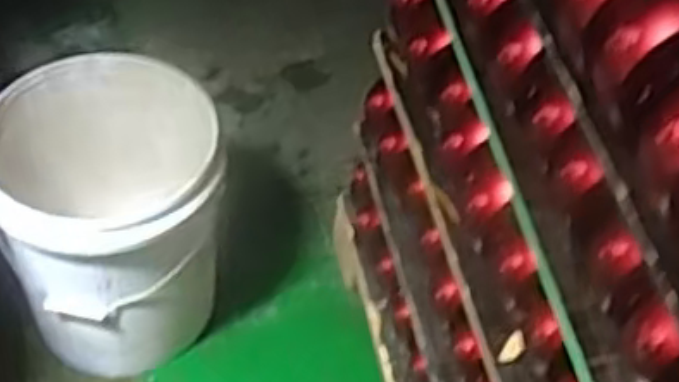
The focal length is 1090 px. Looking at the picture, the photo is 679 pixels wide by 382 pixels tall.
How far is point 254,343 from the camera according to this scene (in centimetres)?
160.6

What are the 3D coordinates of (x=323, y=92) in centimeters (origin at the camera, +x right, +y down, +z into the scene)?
(-2.9, -17.4, 191.7)

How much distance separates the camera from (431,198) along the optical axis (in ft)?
4.141

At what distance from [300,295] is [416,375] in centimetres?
28.5

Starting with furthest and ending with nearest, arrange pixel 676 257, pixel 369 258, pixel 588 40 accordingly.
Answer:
pixel 369 258 → pixel 588 40 → pixel 676 257

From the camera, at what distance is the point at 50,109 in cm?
149.1

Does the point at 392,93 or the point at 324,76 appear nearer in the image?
the point at 392,93

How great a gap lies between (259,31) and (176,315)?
71.5cm

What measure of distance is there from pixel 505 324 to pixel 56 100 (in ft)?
2.358

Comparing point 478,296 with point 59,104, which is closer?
point 478,296

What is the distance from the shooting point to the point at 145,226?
4.341 ft

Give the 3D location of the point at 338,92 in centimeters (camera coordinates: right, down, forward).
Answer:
(-0.1, -17.3, 190.3)

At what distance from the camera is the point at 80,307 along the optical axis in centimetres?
141.8

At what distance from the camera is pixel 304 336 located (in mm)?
1611

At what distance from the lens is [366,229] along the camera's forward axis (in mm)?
1512

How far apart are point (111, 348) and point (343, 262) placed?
0.355 metres

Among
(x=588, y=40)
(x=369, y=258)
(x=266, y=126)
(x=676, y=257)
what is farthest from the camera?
(x=266, y=126)

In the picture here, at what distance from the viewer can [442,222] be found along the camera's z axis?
1.252 m

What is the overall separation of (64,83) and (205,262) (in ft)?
1.047

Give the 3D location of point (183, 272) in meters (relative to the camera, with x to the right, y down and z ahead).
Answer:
(-0.198, 0.104, 1.400)

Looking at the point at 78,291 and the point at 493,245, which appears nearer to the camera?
the point at 493,245

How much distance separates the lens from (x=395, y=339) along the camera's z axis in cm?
147.7

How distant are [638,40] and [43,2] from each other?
4.697 feet
